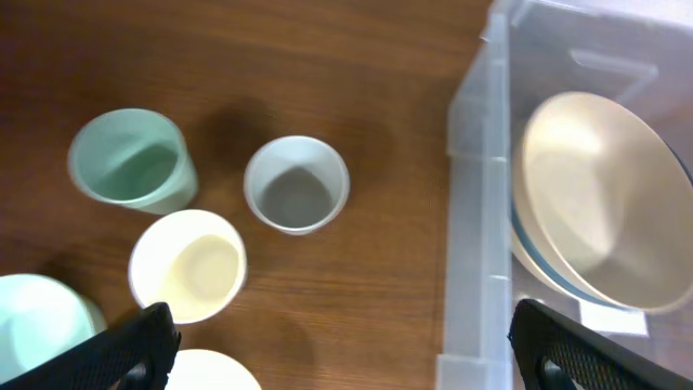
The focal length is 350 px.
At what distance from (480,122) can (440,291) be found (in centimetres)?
16.6

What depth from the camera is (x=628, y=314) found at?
359mm

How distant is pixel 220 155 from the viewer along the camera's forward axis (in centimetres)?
35.8

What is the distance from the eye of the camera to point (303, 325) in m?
0.32

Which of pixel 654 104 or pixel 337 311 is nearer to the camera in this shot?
pixel 337 311

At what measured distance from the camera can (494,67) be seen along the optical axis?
26.7 centimetres

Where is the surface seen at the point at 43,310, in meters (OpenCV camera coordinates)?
(-0.257, 0.097, 0.295)

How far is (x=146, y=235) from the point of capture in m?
0.24

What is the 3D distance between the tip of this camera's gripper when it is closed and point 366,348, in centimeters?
25.3

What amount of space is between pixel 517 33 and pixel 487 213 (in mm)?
183

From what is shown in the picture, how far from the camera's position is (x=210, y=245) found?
321mm

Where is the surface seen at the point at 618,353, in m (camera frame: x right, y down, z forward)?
(0.050, 0.029, 0.064)

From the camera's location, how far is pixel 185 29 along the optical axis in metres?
0.40

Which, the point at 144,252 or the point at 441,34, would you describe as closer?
the point at 144,252

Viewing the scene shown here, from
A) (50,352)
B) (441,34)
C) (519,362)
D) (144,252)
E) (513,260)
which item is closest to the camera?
(519,362)

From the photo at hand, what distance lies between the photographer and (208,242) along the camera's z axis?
317 mm

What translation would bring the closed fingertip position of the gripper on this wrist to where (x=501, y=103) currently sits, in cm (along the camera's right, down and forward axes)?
(11.4, -10.1, 16.1)

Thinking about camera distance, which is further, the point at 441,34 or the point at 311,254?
the point at 441,34

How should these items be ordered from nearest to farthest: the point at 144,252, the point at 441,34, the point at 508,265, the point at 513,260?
1. the point at 508,265
2. the point at 144,252
3. the point at 513,260
4. the point at 441,34

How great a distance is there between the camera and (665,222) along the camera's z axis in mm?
342

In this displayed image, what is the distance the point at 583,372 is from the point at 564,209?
0.36m

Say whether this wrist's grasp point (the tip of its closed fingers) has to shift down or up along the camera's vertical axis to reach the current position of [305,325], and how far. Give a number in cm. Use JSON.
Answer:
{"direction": "down", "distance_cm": 8.5}

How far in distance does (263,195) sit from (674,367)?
1.459 feet

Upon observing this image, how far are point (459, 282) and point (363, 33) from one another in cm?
30.6

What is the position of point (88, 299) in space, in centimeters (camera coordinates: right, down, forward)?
(-22.3, 8.9, 30.0)

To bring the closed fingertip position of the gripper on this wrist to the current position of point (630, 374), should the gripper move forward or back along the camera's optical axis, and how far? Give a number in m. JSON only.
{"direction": "back", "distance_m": 0.037}

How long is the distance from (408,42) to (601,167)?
259 mm
